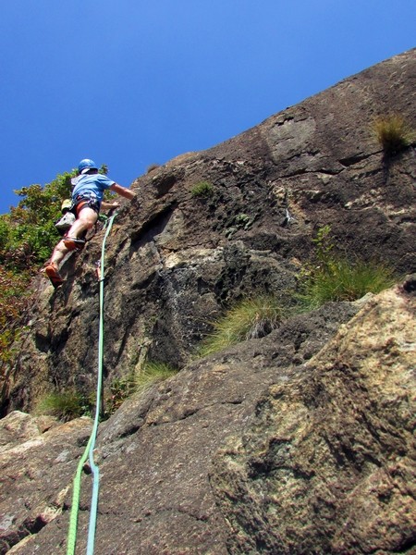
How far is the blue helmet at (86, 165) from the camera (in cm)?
941.4
